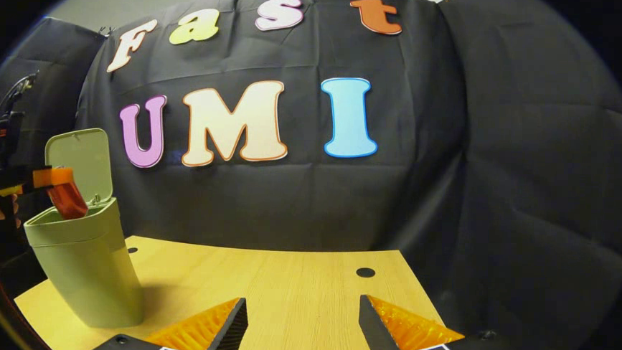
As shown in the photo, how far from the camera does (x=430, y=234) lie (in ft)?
2.701

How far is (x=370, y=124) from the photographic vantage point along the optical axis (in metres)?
0.793

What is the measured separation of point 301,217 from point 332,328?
0.475m

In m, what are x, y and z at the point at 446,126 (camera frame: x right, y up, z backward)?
(0.540, 0.233, -0.790)

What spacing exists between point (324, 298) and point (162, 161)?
82.4 cm

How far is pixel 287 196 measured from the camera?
0.813m

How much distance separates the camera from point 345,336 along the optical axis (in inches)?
14.71

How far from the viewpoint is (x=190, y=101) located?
78.0 cm

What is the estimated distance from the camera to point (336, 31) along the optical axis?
31.28 inches

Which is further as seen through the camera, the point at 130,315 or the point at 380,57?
the point at 380,57

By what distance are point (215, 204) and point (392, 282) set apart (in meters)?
0.694

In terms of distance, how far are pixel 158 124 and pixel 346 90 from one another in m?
0.759

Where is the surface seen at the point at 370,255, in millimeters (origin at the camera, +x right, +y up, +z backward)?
(225, -336, -787)

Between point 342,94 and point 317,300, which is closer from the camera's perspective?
point 317,300

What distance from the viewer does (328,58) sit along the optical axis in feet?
2.600

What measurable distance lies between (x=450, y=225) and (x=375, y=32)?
0.989 meters

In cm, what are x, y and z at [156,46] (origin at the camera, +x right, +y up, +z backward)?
(-74.2, 75.3, -77.2)

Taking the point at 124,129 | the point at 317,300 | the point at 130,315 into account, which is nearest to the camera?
the point at 130,315

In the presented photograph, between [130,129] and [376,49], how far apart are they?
1117 millimetres

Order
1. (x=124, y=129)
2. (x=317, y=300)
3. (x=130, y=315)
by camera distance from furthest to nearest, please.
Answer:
(x=124, y=129) > (x=317, y=300) > (x=130, y=315)

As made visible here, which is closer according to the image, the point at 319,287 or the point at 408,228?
the point at 319,287

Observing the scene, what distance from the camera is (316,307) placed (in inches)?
19.26

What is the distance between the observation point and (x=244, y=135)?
79.7 cm
